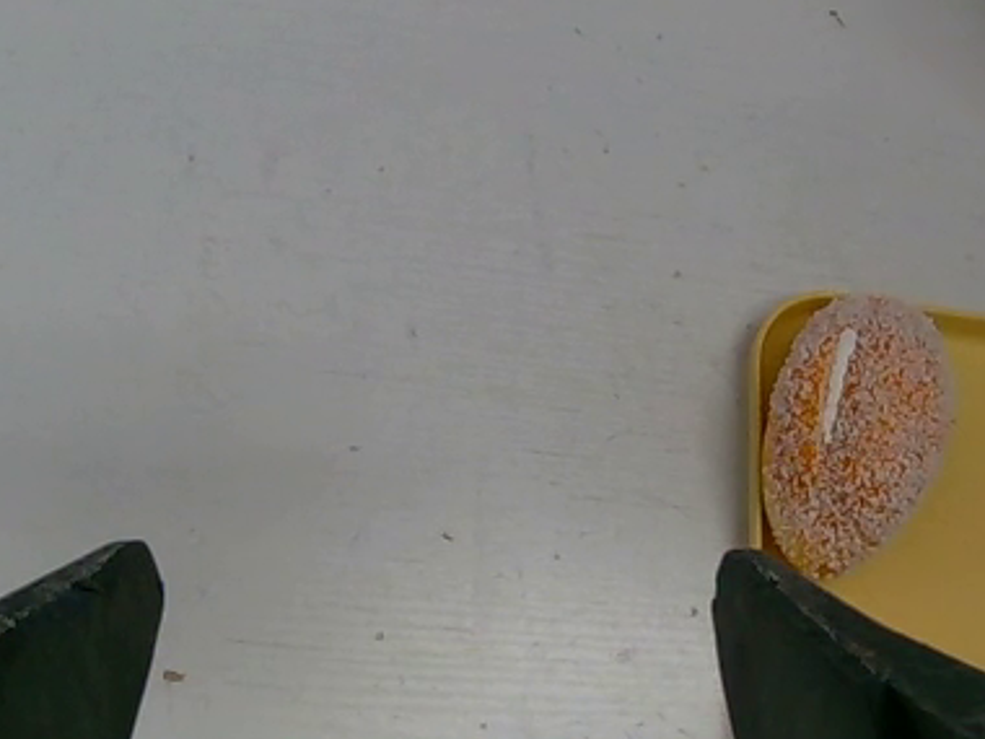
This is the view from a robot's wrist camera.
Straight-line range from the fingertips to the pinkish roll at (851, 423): twenty-five centimetres.
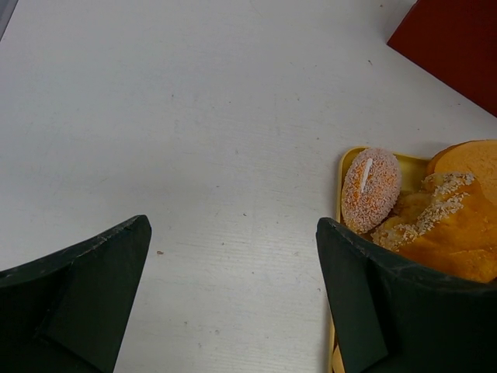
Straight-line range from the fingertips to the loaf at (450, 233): twenty-four centimetres.
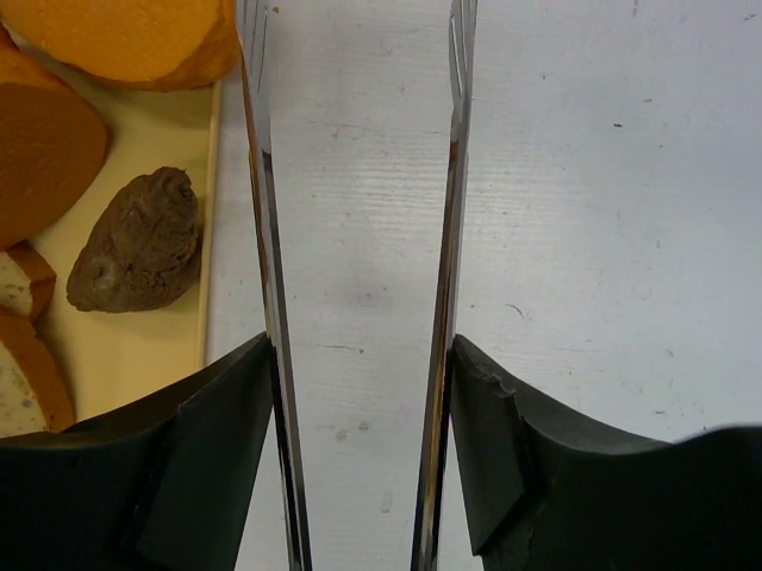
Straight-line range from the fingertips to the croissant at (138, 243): thirteen centimetres.
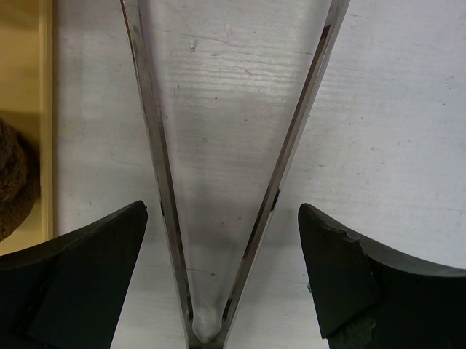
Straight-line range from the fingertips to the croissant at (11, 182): nine centimetres.
